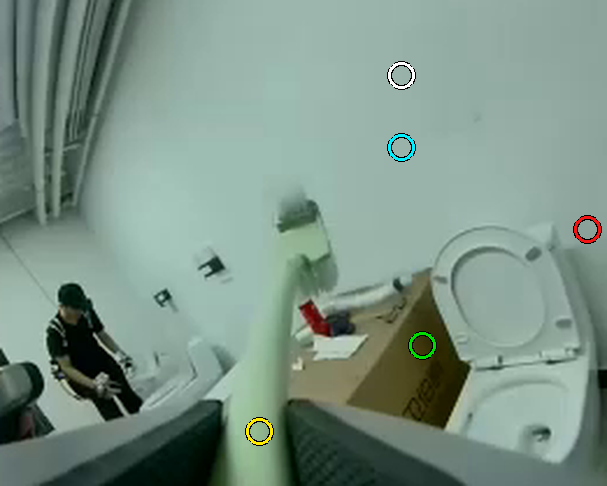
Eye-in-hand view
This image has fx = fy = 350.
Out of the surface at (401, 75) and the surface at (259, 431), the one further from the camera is the surface at (401, 75).
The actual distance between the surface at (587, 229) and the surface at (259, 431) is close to 115.3 centimetres.
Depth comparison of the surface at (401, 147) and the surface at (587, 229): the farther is the surface at (401, 147).
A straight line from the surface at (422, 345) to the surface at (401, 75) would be 84.8 centimetres long.
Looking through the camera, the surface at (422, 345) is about 109.7 centimetres away.
